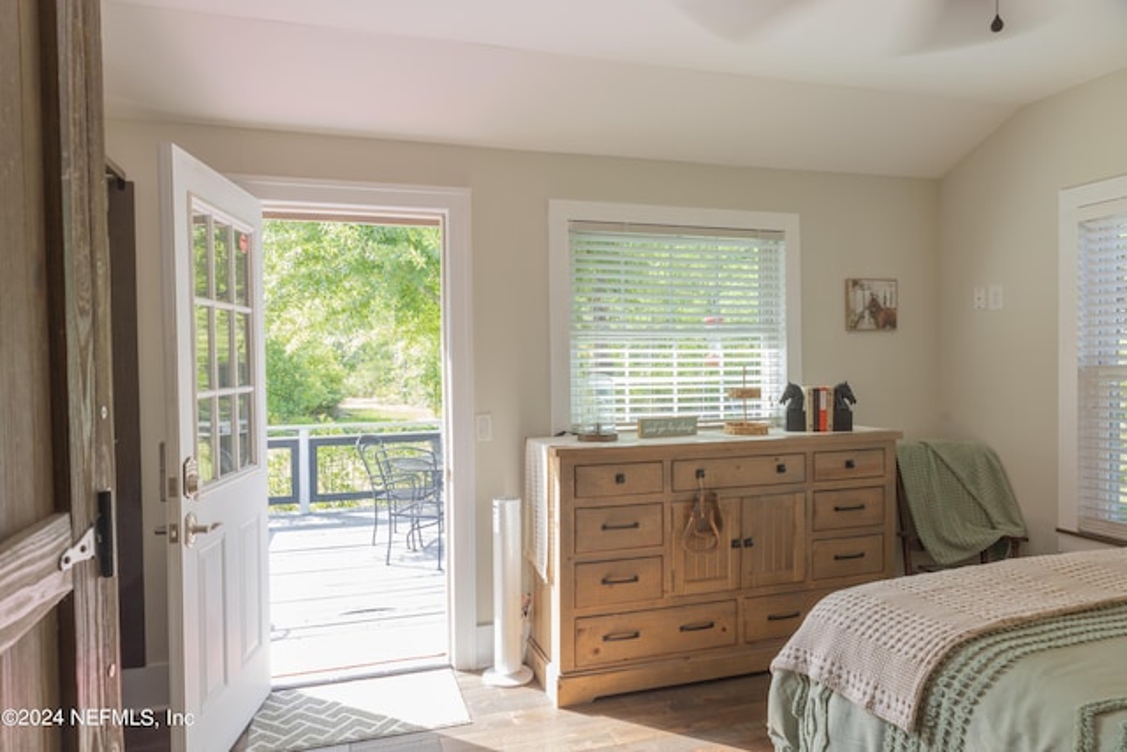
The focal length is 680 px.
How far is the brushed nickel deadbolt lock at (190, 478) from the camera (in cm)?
208.2
